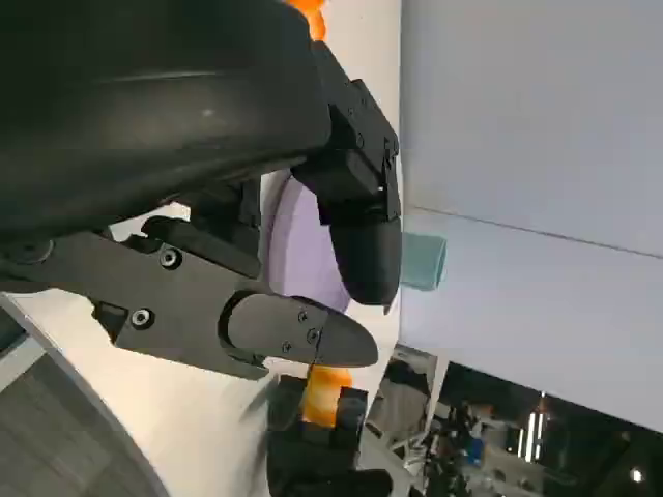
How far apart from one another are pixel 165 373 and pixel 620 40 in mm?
524

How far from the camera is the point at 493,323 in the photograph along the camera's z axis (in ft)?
2.49

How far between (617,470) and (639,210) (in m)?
3.42

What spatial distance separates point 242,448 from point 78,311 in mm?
217

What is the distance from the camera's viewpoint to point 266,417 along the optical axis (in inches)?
14.13

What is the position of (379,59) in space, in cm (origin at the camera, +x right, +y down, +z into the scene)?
(4.8, -21.6, 45.9)

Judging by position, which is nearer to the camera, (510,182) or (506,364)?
(510,182)

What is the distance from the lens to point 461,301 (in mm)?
767

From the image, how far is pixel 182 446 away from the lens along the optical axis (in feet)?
0.83

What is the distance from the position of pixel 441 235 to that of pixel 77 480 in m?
1.04

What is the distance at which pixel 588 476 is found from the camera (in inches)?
121.24

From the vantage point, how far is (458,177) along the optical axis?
61.6cm

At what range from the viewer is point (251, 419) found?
1.100 ft

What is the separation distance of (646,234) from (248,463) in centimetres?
55.2

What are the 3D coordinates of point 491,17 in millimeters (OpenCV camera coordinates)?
(177, -269, 463)

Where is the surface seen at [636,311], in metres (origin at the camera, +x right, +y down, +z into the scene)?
(0.445, 0.091, 0.599)

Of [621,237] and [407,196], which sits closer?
[621,237]

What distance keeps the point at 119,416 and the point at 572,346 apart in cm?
72.2

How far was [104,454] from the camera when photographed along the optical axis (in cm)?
104.6

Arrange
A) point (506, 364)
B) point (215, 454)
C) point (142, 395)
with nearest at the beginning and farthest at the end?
1. point (142, 395)
2. point (215, 454)
3. point (506, 364)

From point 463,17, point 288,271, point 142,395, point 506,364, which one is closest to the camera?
point 142,395

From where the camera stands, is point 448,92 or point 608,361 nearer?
point 448,92

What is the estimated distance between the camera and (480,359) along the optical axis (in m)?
0.84
